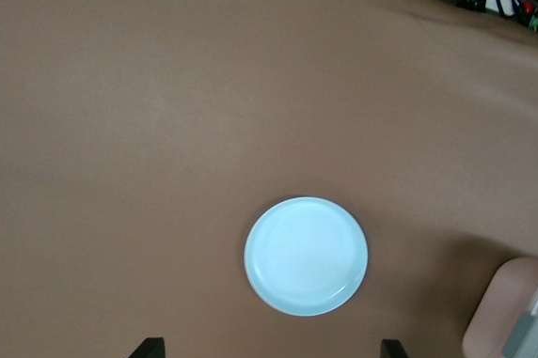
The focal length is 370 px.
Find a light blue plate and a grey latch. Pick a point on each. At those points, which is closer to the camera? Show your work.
Light blue plate: pixel (306, 250), depth ~ 56.9 cm
Grey latch: pixel (531, 333), depth ~ 43.0 cm
Depths: 43.0 < 56.9
Closer to the camera: grey latch
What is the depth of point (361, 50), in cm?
53.3
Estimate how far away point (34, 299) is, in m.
0.58
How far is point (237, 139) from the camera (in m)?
0.55
